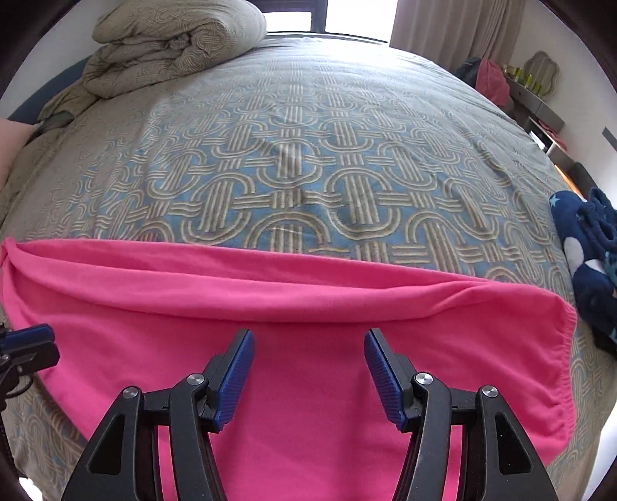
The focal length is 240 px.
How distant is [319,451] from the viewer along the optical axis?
9.7 centimetres

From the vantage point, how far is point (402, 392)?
6.8 cm

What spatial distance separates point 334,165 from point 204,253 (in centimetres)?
15.9

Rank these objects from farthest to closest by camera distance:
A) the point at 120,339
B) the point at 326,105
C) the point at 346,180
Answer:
the point at 326,105, the point at 346,180, the point at 120,339

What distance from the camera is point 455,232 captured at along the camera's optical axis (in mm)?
195

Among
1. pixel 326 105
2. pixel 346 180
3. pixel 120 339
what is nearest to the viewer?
pixel 120 339

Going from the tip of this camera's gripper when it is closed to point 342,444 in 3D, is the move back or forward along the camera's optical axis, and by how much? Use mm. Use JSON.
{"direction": "back", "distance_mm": 30}

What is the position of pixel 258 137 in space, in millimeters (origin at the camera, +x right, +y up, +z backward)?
(-63, 163, -256)

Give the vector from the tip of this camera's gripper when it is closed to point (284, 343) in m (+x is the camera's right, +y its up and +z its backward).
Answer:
(-0.015, -0.004, 0.003)

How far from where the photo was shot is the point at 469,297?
13.1 centimetres

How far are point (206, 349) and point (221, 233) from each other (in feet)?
0.329

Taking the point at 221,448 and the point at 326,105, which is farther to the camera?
the point at 326,105

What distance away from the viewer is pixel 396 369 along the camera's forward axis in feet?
0.262

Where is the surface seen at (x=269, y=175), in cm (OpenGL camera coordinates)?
(-4.0, 9.4, -22.0)

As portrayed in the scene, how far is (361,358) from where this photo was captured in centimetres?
12.3

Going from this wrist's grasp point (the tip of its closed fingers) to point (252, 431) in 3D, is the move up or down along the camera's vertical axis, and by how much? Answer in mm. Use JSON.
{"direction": "down", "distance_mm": 49}

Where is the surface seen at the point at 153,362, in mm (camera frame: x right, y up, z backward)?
(-96, -57, -114)

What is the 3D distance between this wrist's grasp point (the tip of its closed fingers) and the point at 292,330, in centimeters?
1.1

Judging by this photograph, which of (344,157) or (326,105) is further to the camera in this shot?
(326,105)

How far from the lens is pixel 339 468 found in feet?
0.301

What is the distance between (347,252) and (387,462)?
0.486 feet

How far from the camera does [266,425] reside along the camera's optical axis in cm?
10.3

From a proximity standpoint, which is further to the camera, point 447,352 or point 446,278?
point 446,278

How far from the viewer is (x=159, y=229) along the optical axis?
187mm

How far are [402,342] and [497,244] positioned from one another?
17.0 cm

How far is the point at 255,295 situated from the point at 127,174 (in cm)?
28.1

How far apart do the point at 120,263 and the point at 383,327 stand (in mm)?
198
